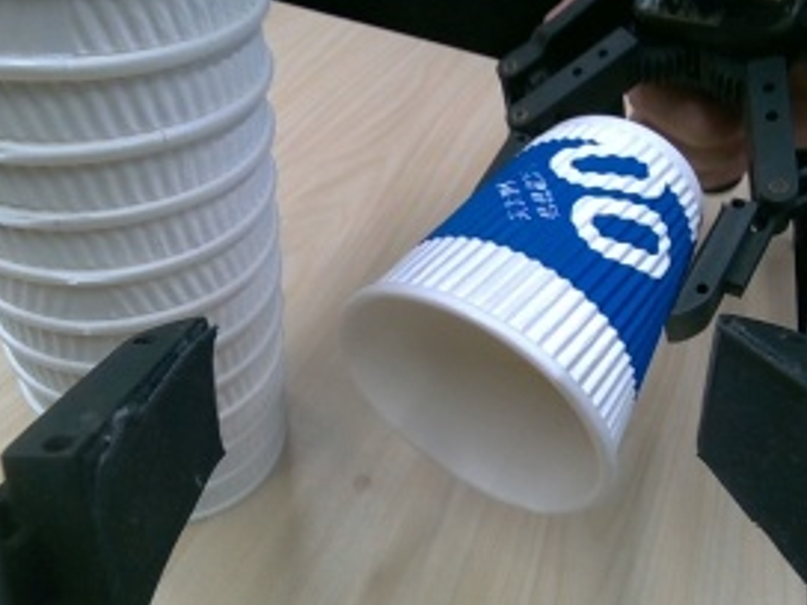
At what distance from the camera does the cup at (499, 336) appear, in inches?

I'd estimate 5 in.

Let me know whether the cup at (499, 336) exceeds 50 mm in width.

yes

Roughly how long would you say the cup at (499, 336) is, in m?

I'd guess 0.10 m.

